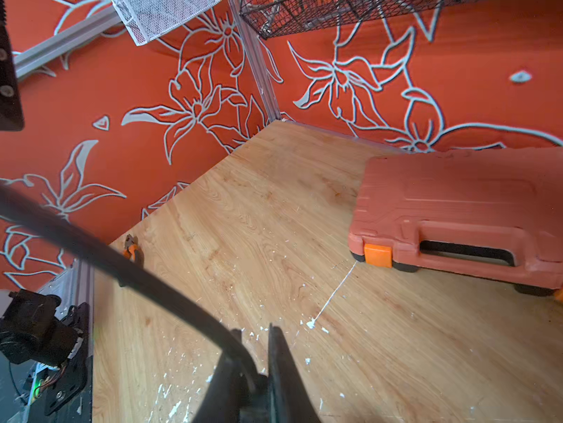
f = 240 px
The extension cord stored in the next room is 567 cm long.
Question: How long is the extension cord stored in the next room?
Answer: 567 cm

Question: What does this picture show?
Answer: It shows a wood-look work surface with a closed reddish case on it, against orange-red walls with pale flower designs, seen from a gripper's camera.

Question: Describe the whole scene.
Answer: A light wood-look work surface with some white marks and specks sits in a corner between orange-red walls decorated with pale raised flower designs. A closed reddish case with bright orange latches lies on the right, and a small orange and dark object sits near the left edge. Dark gripper parts reach in from the bottom, dark equipment with wires is at the lower left, and a wire basket hangs at the top.

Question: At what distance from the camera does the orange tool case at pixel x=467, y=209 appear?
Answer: 0.333 meters

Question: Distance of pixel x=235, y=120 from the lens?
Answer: 0.798 meters

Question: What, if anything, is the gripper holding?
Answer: Nothing that can be seen

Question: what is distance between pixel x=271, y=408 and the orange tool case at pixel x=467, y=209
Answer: 0.356 meters

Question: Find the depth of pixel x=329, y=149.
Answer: 0.619 meters

